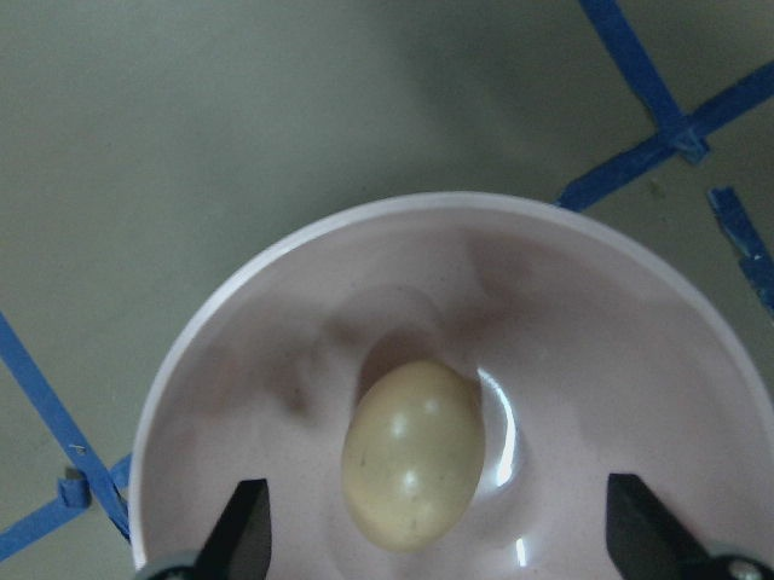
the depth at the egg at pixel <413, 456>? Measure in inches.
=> 6.2 in.
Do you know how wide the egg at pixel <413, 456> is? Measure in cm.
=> About 4.1 cm across.
